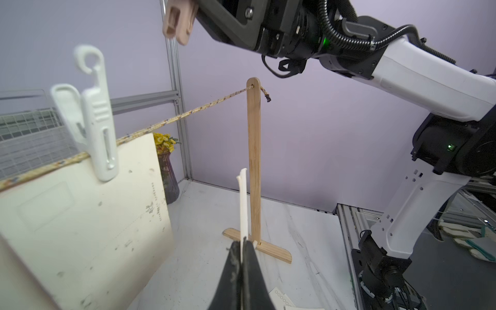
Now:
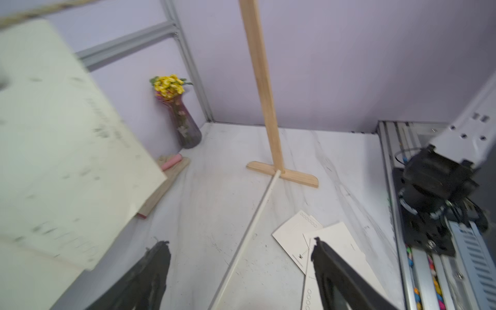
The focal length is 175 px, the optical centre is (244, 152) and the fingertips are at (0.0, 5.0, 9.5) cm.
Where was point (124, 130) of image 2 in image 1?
[162, 206]
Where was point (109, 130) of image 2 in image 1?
[154, 206]
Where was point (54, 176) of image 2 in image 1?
[110, 248]
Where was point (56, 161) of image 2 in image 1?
[115, 234]
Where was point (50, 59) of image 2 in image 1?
[143, 157]
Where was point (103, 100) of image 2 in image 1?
[158, 183]
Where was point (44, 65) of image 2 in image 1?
[138, 161]
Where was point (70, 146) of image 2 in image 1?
[128, 221]
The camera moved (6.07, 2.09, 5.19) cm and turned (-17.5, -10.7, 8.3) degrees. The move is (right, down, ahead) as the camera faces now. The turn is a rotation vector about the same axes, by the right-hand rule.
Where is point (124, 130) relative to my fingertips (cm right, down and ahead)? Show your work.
Match in image 1: (162, 206)
Lens distortion: small
Corrected for the turn = (162, 206) rotated by (17.5, 10.7, -8.3) degrees = (206, 157)
Parallax in x = 206 - 124 = 82 px
Pixels from centre = 206 - 244 = -38 px
Depth = (focal length · move right - pixels from centre · move ahead) / parallax = (175 · 6.07 - (-38) · 5.19) / 82 = (1062.25 - (-197.22)) / 82 = 1259.47 / 82 = 15.4 cm
Right of the camera = (x - centre x) · depth / focal length = (124 - 244) · 15.4 / 175 = -10.6 cm
Down from the camera = (y - centre y) · depth / focal length = (130 - 152) · 15.4 / 175 = -1.9 cm
Offset = (right, down, depth) - fingertips = (-10.6, -1.9, 15.4) - (0.0, 5.0, 9.5) = (-10.6, -6.9, 5.9) cm
Between the fingers? no
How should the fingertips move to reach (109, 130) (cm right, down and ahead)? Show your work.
Match in image 1: (154, 206)
Lens distortion: small
Corrected for the turn = (154, 206) rotated by (17.5, 10.7, -8.3) degrees = (199, 158)
Parallax in x = 199 - 109 = 90 px
Pixels from centre = 199 - 244 = -45 px
Depth = (focal length · move right - pixels from centre · move ahead) / parallax = (175 · 6.07 - (-45) · 5.19) / 90 = (1062.25 - (-233.55)) / 90 = 1295.8 / 90 = 14.4 cm
Right of the camera = (x - centre x) · depth / focal length = (109 - 244) · 14.4 / 175 = -11.1 cm
Down from the camera = (y - centre y) · depth / focal length = (130 - 152) · 14.4 / 175 = -1.8 cm
Offset = (right, down, depth) - fingertips = (-11.1, -1.8, 14.4) - (0.0, 5.0, 9.5) = (-11.1, -6.8, 4.9) cm
Between the fingers? no
